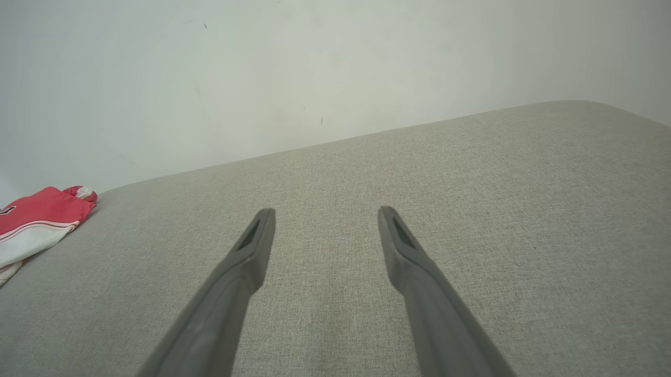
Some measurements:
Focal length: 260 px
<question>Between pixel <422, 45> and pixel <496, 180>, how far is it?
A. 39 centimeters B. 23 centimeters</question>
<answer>A</answer>
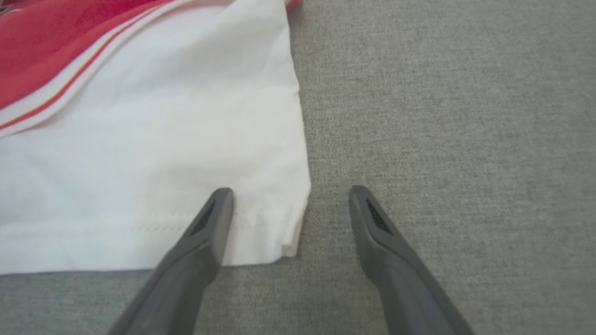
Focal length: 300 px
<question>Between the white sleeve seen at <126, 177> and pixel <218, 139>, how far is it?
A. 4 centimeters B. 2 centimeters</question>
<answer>A</answer>
